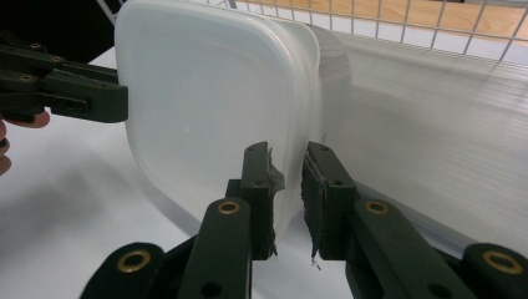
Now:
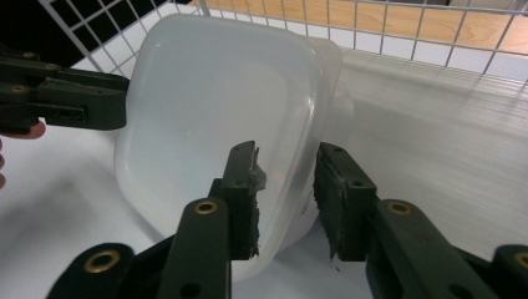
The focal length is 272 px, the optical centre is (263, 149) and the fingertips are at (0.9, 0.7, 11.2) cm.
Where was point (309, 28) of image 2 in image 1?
[333, 18]
